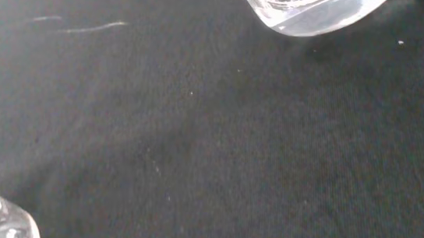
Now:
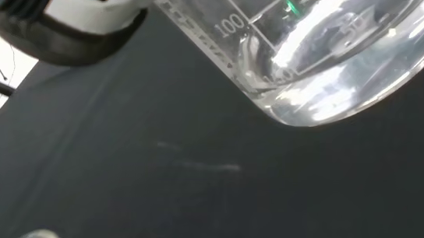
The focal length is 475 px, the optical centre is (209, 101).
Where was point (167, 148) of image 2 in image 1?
[49, 20]
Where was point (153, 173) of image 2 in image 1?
[32, 50]
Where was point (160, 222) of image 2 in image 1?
[35, 97]
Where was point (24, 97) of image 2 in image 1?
out of view
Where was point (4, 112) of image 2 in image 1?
out of view
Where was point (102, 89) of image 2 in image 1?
out of view
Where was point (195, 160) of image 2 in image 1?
[77, 26]
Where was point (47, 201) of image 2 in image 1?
out of view
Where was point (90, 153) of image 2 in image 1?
out of view
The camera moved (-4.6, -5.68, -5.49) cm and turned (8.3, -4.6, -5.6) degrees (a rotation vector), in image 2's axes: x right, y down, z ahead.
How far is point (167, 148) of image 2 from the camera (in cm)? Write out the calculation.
In image 1: (49, 20)
Lens distortion: small
Without the rotation = (49, 20) rotated by (-8.3, 4.6, 5.6) degrees = (98, 78)
Disparity in y = 78 − 148 = -70 px
Pixels from centre = 78 − 101 = -23 px
Depth = (focal length × move down − pixels from centre × move ahead) / disparity = (475 × (-5.68) − (-23) × (-5.49)) / (-70) = (-2698 − 126.27) / (-70) = -2824.27 / (-70) = 40.3 cm
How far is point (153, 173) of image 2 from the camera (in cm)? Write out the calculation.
In image 1: (32, 50)
Lens distortion: small
Without the rotation = (32, 50) rotated by (-8.3, 4.6, 5.6) degrees = (78, 105)
Disparity in x = 78 − 153 = -75 px
Pixels from centre = 78 − 209 = -131 px
Depth = (focal length × move right − pixels from centre × move ahead) / disparity = (475 × (-4.6) − (-131) × (-5.49)) / (-75) = (-2185 − 719.19) / (-75) = -2904.19 / (-75) = 38.7 cm
